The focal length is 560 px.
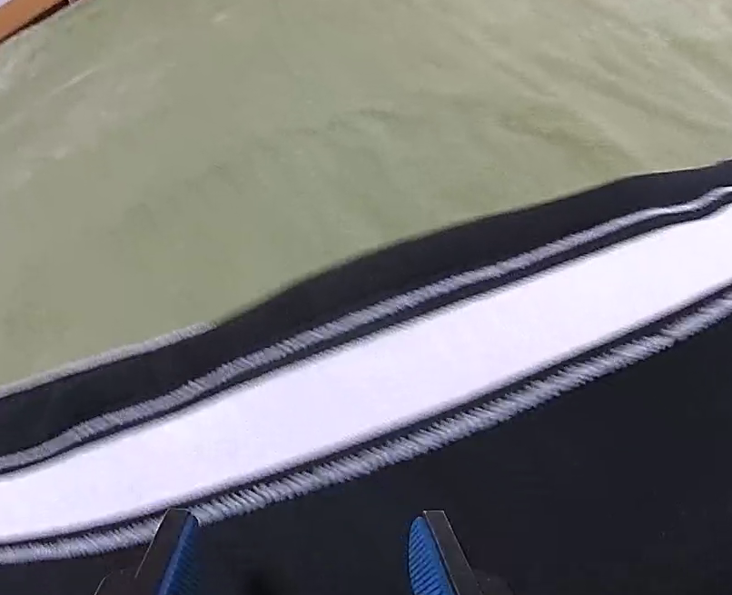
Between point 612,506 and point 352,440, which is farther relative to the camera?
point 352,440

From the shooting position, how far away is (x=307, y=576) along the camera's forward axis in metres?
0.134

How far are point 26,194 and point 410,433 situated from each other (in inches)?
15.93

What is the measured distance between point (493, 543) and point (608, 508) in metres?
0.033

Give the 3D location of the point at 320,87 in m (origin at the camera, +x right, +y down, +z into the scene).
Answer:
(-0.028, -0.143, 0.363)

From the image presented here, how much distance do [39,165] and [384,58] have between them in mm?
309

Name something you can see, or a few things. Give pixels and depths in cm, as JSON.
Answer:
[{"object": "green bedspread", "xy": [339, 83], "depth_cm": 36.1}]

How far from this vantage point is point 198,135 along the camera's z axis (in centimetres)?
36.7

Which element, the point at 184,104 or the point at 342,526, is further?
the point at 184,104

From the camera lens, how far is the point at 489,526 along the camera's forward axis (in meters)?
0.137

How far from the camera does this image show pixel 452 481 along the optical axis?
0.483 ft

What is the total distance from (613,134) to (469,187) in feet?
0.282

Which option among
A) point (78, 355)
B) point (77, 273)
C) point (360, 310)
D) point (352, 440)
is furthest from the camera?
point (77, 273)

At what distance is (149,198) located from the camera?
1.089 feet

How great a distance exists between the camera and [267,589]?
13.2 centimetres

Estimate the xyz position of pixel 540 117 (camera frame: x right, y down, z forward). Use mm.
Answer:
(96, -99, 287)

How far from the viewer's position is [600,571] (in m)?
0.121

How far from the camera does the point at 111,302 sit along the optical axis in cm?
27.7
